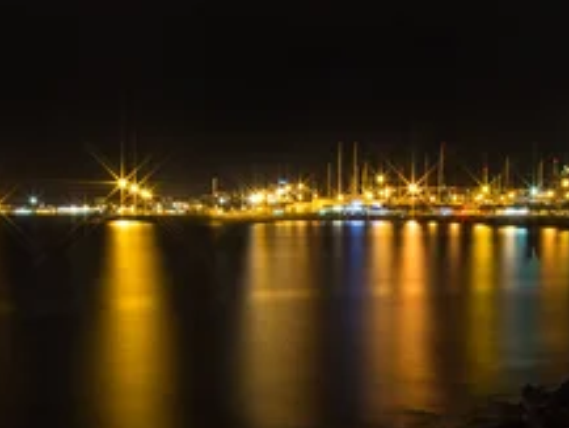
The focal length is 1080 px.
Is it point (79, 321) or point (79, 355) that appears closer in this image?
point (79, 355)

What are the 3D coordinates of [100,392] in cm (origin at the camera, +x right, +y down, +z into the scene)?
(-288, 282, 1705)

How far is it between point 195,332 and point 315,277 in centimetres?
1806

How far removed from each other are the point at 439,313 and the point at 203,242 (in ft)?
161

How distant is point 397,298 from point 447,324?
7.06 meters

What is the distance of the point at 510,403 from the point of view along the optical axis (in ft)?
53.0

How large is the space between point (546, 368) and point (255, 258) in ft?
119

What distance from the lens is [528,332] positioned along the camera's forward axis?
24892mm

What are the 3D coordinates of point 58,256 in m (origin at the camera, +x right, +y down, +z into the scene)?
(-12.35, 2.39, 60.34)

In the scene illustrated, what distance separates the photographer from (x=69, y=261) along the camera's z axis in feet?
180

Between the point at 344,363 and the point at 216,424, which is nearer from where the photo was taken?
the point at 216,424

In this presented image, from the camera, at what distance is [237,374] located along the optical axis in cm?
1874

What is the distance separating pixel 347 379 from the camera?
18.2 metres

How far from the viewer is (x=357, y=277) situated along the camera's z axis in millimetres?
42266

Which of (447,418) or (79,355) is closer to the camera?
(447,418)

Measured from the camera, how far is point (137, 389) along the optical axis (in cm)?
1723

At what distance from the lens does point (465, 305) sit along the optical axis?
30.4m

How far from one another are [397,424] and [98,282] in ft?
88.8

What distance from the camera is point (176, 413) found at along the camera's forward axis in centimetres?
1525

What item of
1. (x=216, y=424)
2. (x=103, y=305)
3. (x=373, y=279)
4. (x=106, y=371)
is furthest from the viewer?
(x=373, y=279)

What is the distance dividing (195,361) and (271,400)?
4.43 m

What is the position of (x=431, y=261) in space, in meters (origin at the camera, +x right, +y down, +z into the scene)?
(7.23, 2.34, 52.52)

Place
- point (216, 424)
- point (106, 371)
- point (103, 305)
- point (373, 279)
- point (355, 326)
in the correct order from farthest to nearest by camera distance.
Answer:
point (373, 279) > point (103, 305) > point (355, 326) > point (106, 371) > point (216, 424)
